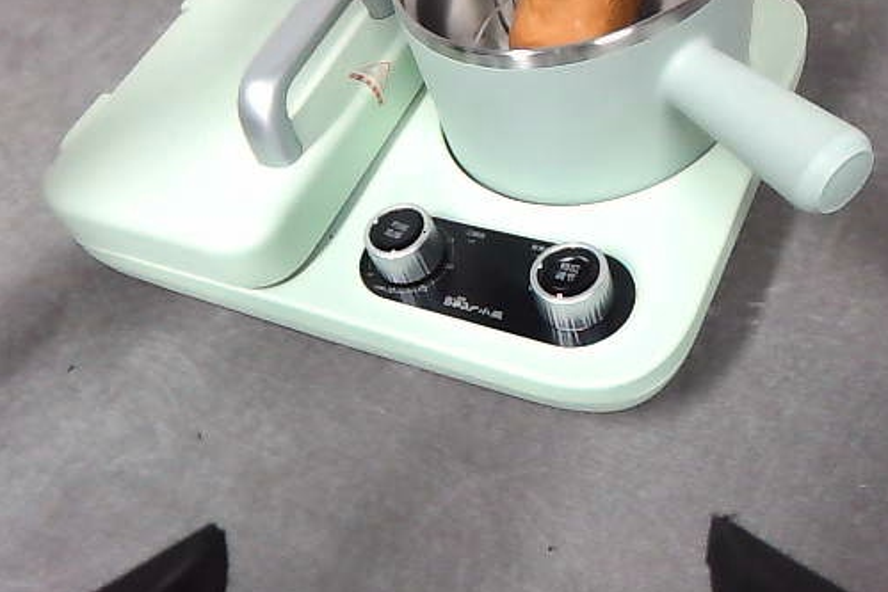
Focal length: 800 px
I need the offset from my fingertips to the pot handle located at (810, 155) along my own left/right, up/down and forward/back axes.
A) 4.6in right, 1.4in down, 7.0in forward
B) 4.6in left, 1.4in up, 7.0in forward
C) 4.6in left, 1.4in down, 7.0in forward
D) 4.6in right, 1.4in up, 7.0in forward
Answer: D
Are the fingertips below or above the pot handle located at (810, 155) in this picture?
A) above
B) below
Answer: B
